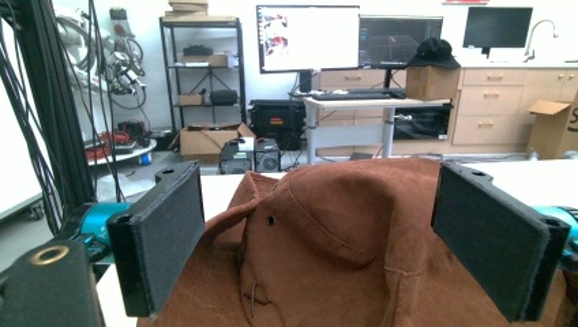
1. Find the depth of the brown hat seen at 355,252.
roughly 0.18 m
2. Find the depth of the spot at 104,187.
roughly 2.15 m
3. Find the depth of the spot at 236,26.
roughly 2.84 m
4. Find the depth of the spot at 513,93.
roughly 2.83 m
5. Find the depth of the spot at 449,225.
roughly 0.09 m
6. Find the depth of the spot at 252,83.
roughly 3.27 m
7. Is it the spot at 404,100 or the spot at 321,205 that's closer to the camera?
the spot at 321,205
